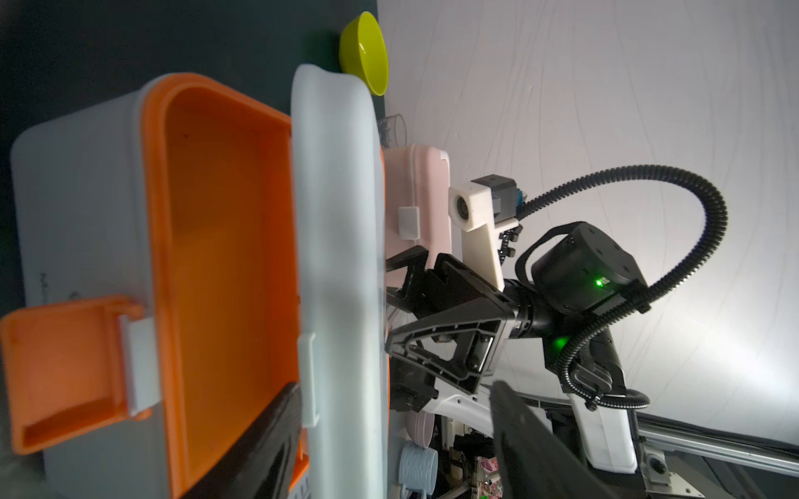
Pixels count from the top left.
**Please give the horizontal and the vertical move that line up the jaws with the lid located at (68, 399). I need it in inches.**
Left 4.3 inches, then up 0.1 inches.

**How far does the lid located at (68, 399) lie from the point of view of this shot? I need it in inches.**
Approx. 3.7 inches.

